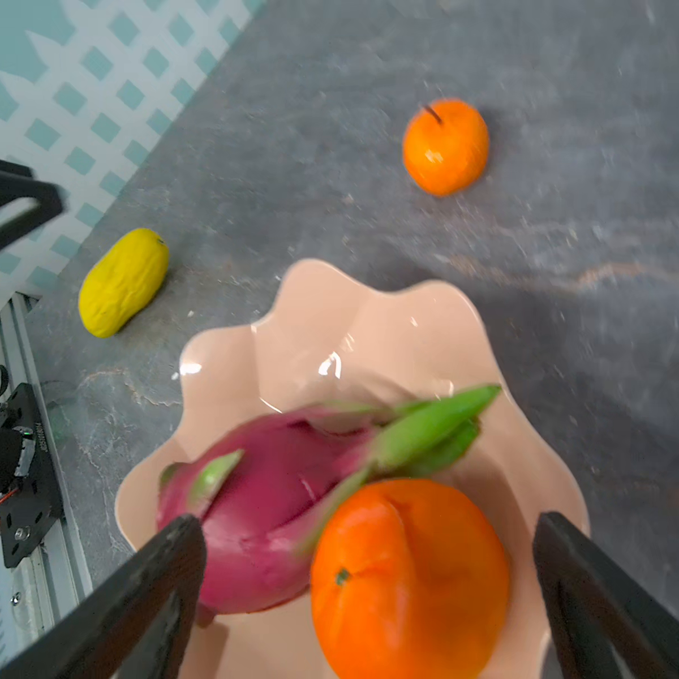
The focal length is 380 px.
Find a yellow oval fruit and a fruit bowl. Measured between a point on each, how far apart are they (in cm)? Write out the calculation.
Yellow oval fruit: pixel (123, 281), depth: about 38.4 cm
Fruit bowl: pixel (349, 343), depth: about 23.7 cm
Difference in the image plane: about 24.1 cm
Depth difference = 38.4 - 23.7 = 14.7 cm
Straight-line distance = sqrt(difference in the image plane^2 + depth difference^2) = sqrt(24.1^2 + 14.7^2) = 28.2 cm
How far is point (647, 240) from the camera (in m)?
0.218
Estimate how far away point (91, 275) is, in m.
0.393
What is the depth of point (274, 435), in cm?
19.5
